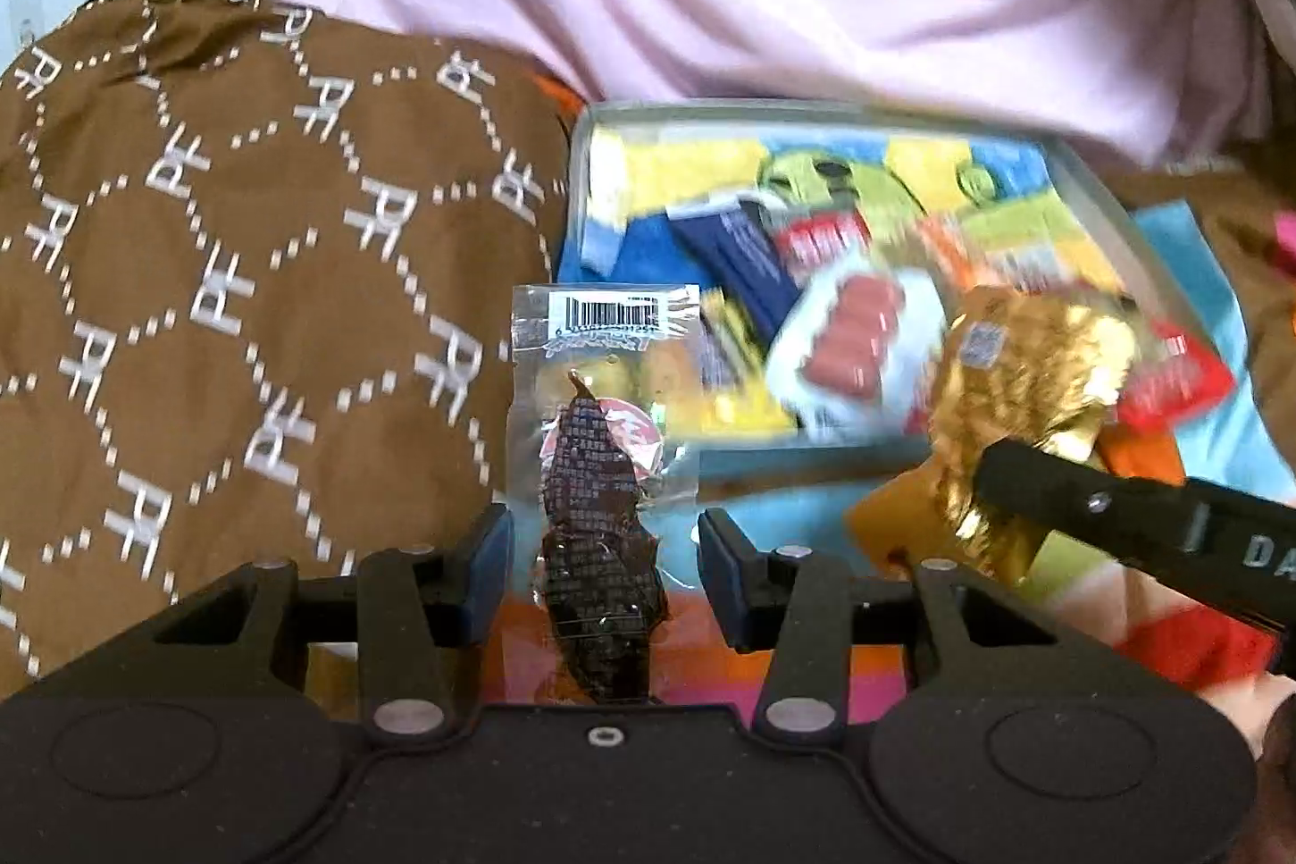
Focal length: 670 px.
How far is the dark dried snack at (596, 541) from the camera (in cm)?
14.8
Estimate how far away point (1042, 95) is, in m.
0.379
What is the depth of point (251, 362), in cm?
23.9
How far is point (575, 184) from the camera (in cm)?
35.4
